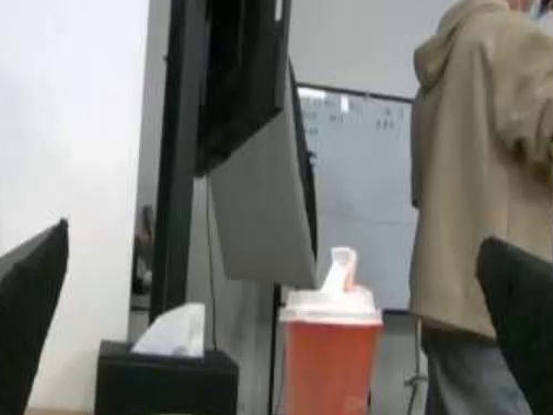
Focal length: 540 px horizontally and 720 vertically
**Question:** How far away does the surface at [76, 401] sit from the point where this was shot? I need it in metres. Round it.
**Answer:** The surface at [76, 401] appears at a camera distance of 0.8 m.

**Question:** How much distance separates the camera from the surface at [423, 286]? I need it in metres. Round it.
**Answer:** Seen from the camera, the surface at [423, 286] lies at a depth of 1.5 m.

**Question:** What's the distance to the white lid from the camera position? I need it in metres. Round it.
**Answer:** Measured from the camera, the white lid is 0.4 m away.

